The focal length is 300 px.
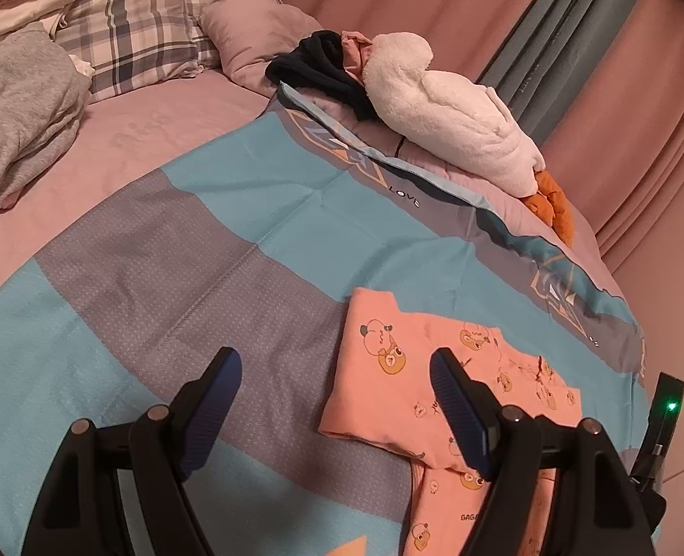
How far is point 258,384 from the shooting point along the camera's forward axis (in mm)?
195

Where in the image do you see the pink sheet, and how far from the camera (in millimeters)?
[109,139], 278 millimeters

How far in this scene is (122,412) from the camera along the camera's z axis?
0.446 feet

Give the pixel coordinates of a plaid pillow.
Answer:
(138, 27)

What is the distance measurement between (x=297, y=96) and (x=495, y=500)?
65.1 centimetres

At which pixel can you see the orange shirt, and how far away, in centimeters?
[378,385], 21.2 centimeters

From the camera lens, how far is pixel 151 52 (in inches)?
14.14

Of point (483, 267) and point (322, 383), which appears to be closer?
point (322, 383)

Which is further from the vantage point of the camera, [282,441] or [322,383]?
[322,383]

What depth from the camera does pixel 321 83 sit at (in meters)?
0.520

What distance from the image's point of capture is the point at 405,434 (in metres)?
0.200

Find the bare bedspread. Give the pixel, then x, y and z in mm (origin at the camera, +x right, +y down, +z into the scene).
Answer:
[182,257], at (-135, -17, 230)

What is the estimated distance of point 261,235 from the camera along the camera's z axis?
29.1 cm

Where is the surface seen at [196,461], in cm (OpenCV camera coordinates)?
(-4.1, 5.2, 6.6)

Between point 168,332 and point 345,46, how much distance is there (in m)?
0.583

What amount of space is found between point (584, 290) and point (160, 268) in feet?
2.719

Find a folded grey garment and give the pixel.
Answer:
(6,115)

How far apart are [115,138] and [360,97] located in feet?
1.478

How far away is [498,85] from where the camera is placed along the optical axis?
96.0cm

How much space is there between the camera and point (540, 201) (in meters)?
0.693

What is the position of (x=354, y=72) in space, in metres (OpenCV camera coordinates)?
(0.026, -0.415, 0.506)

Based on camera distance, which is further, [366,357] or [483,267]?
[483,267]
